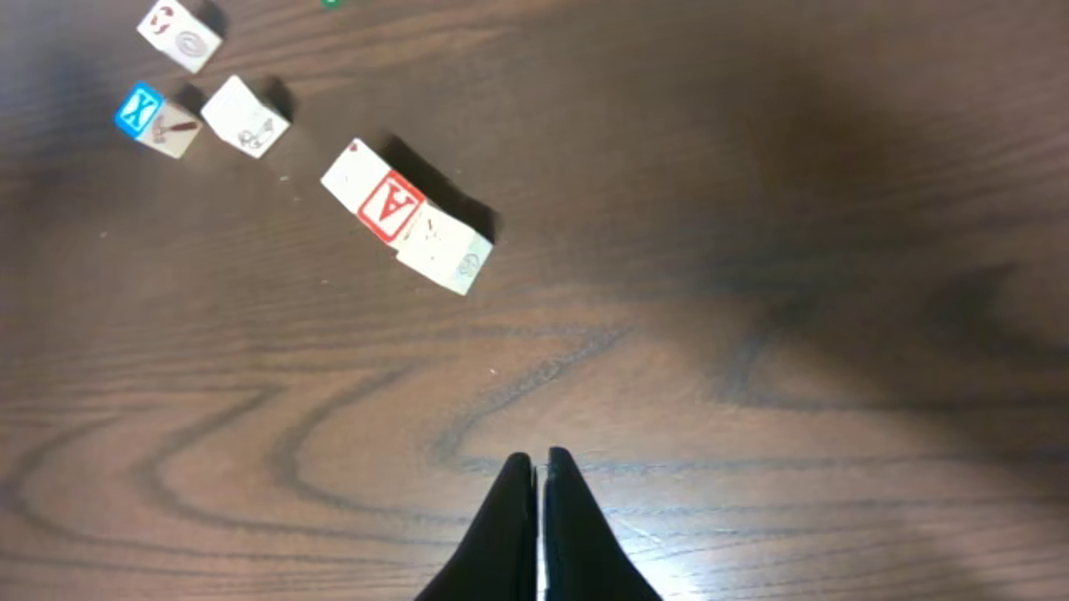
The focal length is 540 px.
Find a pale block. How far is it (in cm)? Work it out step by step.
Position in the image: (446, 249)
Endpoints: (411, 230), (479, 270)
Apparent size = sqrt((479 - 411)^2 + (270 - 230)^2) = 79 px
True size: about 3.8 cm
Distance = focal length * true size / apparent size = 540 * 3.8 / 79 = 26.0 cm
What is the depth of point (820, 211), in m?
0.244
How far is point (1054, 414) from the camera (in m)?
0.207
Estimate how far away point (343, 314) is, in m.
0.301
